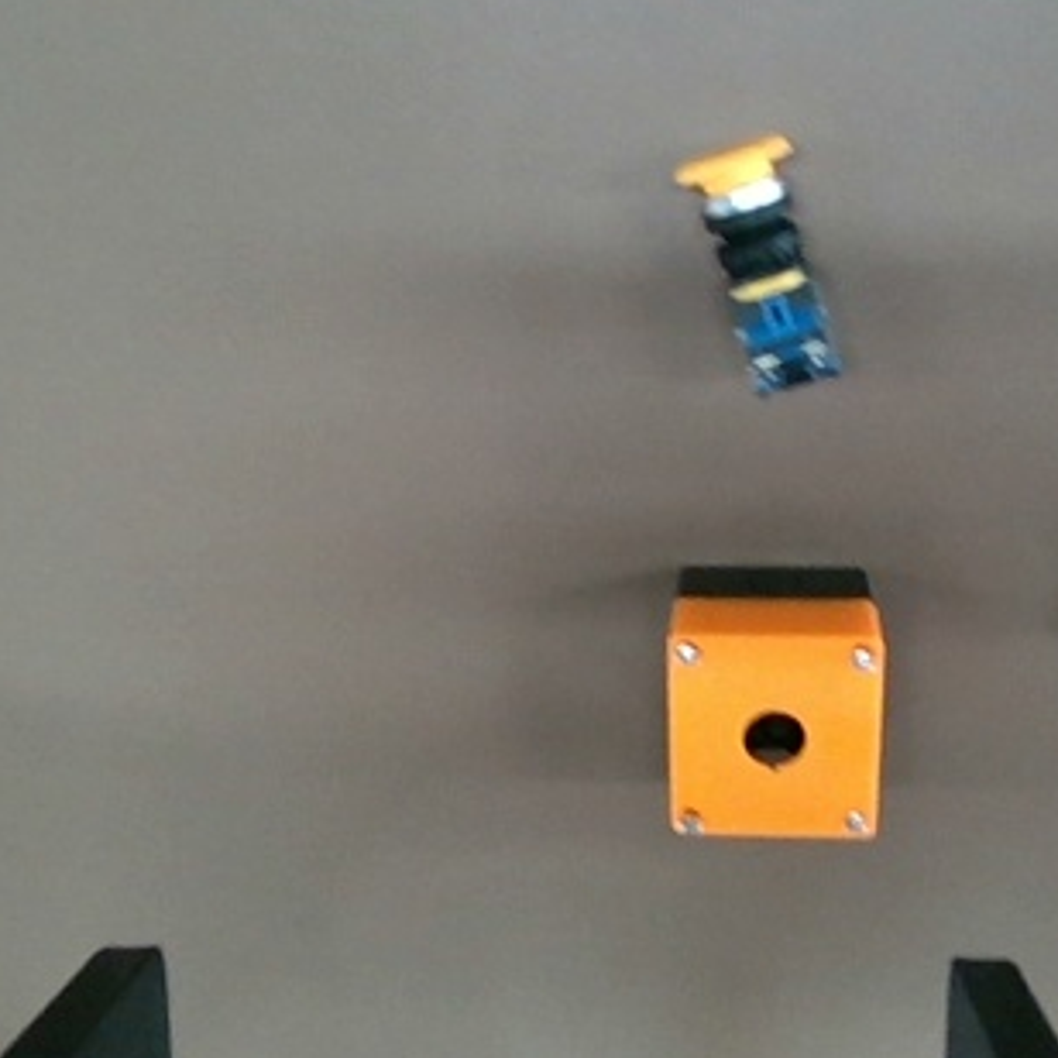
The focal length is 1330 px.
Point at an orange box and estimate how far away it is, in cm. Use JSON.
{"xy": [774, 647], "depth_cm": 44.5}
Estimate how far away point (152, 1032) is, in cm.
14.7
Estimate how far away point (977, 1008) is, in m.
0.135
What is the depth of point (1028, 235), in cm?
45.1
